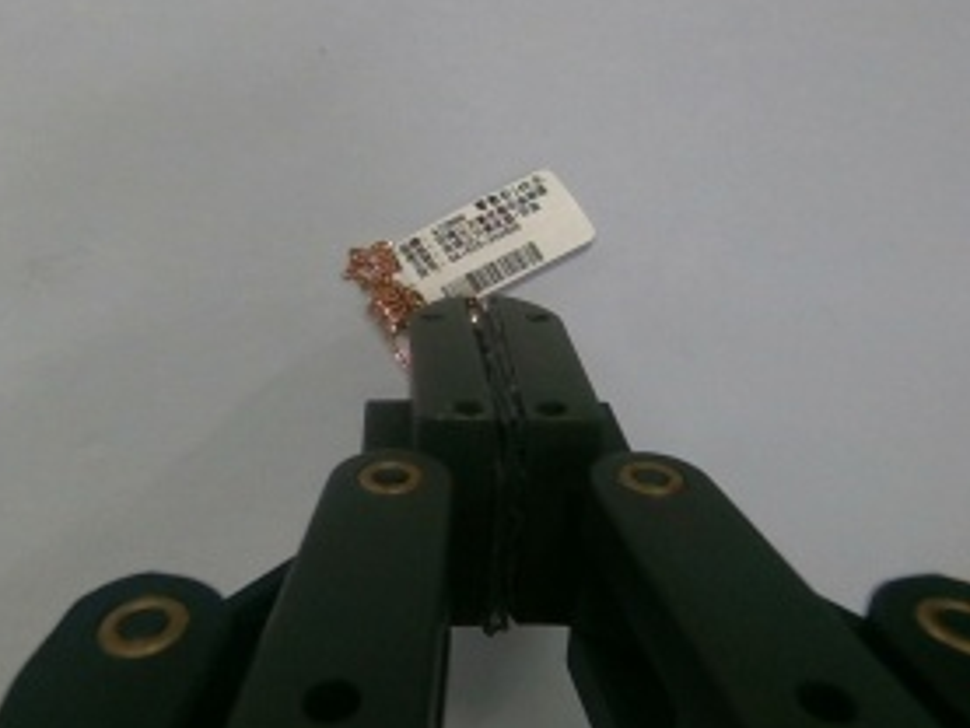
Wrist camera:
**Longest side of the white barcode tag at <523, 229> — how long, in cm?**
That's around 3.1 centimeters.

